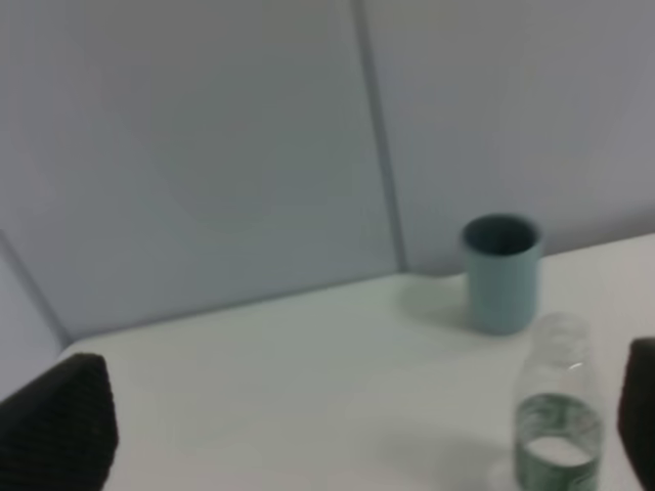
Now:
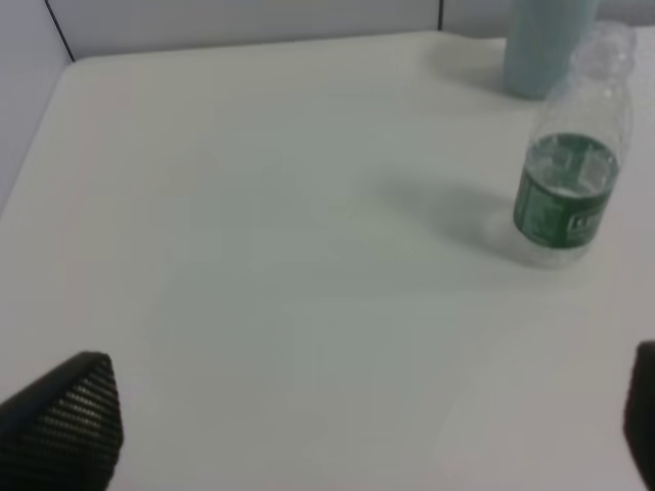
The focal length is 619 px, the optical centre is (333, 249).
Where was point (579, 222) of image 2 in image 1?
[578, 486]
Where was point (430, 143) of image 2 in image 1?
[416, 397]
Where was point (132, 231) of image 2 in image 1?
out of view
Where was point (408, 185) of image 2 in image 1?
[404, 450]
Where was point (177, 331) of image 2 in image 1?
out of view
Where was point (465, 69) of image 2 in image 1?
[434, 309]
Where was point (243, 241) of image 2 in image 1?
out of view
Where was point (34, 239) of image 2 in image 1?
out of view
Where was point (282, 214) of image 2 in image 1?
out of view
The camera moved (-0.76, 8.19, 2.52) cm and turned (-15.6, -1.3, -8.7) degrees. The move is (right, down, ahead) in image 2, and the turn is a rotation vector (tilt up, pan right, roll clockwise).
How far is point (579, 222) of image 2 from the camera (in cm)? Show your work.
In image 1: (578, 486)
Lens distortion: small
Corrected for the turn = (578, 486) rotated by (15.6, 1.3, 8.7) degrees = (553, 341)
Parallax in y = 341 - 222 = 119 px
Pixels from centre = 341 - 249 = 92 px
Depth = (focal length · move down - pixels from centre · move ahead) / parallax = (619 · 8.19 - 92 · 2.52) / 119 = (5069.61 - 231.84) / 119 = 4837.77 / 119 = 40.7 cm
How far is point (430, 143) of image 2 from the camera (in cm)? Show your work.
In image 1: (416, 397)
Lens distortion: small
Corrected for the turn = (416, 397) rotated by (15.6, 1.3, 8.7) degrees = (418, 238)
Parallax in y = 238 - 143 = 95 px
Pixels from centre = 238 - 249 = -11 px
Depth = (focal length · move down - pixels from centre · move ahead) / parallax = (619 · 8.19 - (-11) · 2.52) / 95 = (5069.61 - (-27.72)) / 95 = 5097.33 / 95 = 53.7 cm
